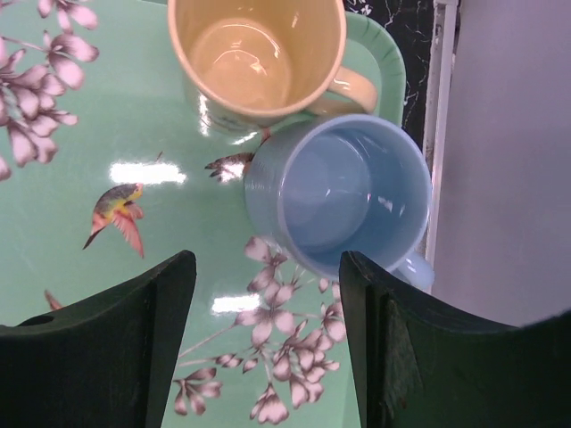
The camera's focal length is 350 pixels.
How much farther into the scene does the spot at pixel (301, 315) lie than the spot at pixel (130, 136)?
Answer: 0.048 meters
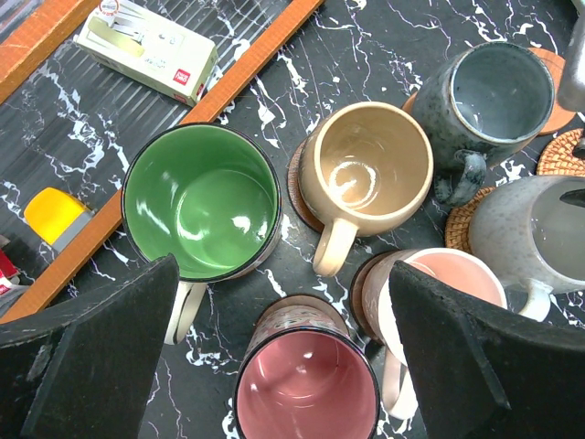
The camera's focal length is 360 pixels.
How much farther into the scene does the spot at pixel (387, 17) lie than the spot at pixel (391, 112)?
Answer: 0.111 meters
